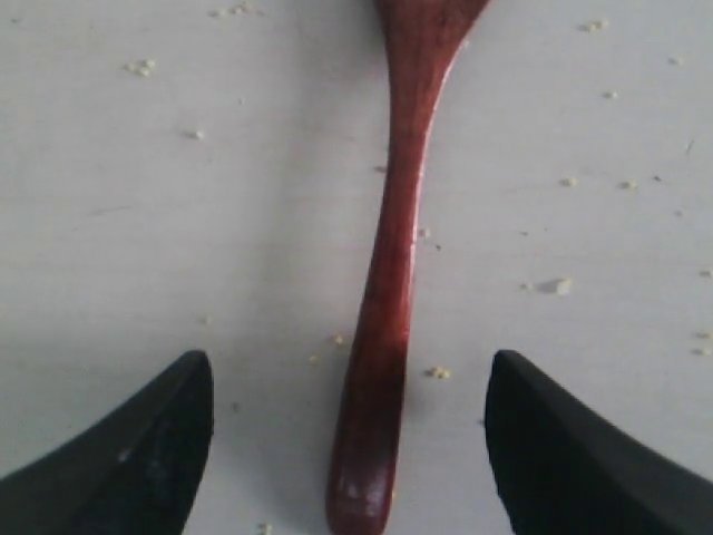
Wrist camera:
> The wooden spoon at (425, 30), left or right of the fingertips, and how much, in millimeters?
16 mm right
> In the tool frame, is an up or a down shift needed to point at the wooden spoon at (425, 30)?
up
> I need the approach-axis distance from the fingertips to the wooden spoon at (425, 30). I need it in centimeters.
2.8 cm
